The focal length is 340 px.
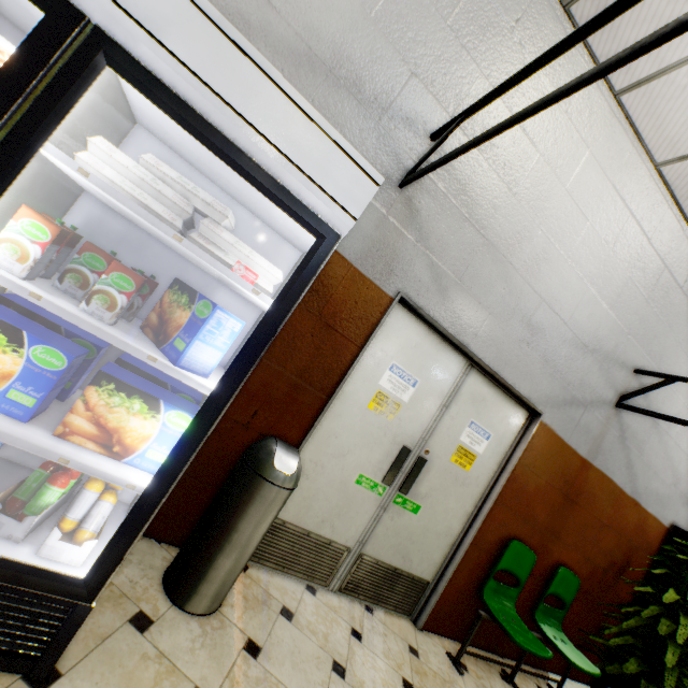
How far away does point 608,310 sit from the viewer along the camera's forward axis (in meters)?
3.51

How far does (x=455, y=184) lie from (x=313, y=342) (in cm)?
164

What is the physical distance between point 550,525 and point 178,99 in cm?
459

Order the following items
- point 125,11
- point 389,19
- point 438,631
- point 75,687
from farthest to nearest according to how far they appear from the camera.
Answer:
point 438,631
point 389,19
point 75,687
point 125,11

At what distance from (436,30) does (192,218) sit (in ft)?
7.67

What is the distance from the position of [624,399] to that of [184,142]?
180 inches

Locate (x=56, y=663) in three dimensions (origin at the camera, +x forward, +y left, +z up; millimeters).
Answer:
(1316, 1100, -1224)

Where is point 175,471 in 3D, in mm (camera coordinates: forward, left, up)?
(1317, 644, -488)

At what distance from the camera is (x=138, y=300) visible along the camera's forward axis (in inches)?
60.7

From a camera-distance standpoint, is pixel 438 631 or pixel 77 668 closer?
pixel 77 668

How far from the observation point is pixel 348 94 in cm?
227

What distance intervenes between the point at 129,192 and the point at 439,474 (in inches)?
118

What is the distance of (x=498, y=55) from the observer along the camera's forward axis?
8.67 ft

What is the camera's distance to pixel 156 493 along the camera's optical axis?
51.3 inches

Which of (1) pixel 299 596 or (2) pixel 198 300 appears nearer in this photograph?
(2) pixel 198 300

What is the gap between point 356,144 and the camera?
91.9 inches

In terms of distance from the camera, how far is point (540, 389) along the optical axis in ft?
10.8

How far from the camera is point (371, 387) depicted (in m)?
2.72

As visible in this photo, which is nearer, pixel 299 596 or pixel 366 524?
pixel 299 596

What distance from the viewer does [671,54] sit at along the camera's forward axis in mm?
2672

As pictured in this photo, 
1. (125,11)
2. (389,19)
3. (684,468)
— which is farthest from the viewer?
(684,468)

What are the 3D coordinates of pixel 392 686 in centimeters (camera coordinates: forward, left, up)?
(227, -32, -226)

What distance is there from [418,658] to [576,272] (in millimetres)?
3598
